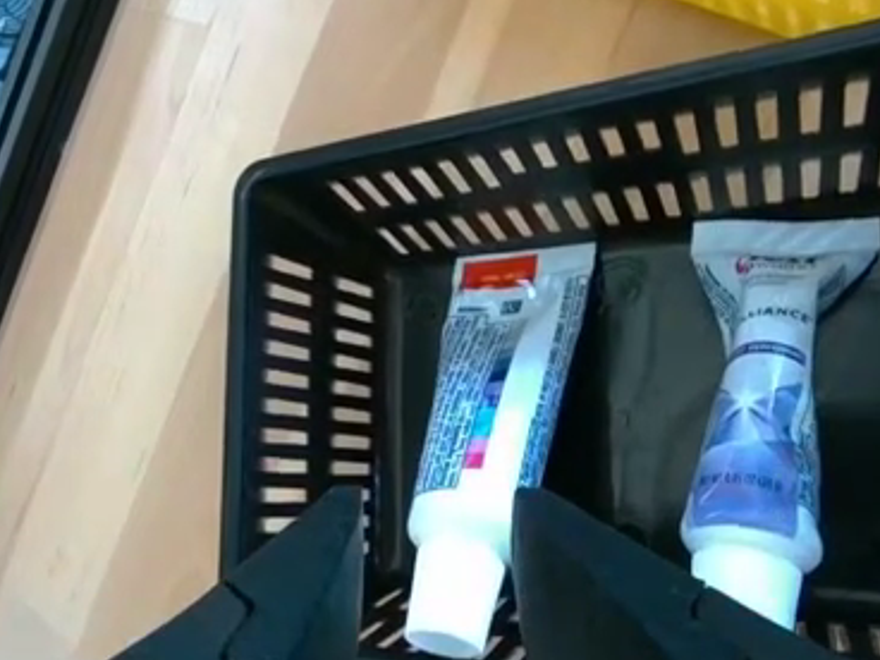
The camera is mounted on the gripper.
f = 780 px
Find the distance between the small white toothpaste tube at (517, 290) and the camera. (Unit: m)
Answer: Estimated at 0.191 meters.
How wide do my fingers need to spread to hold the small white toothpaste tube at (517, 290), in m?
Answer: That'd be about 0.025 meters.
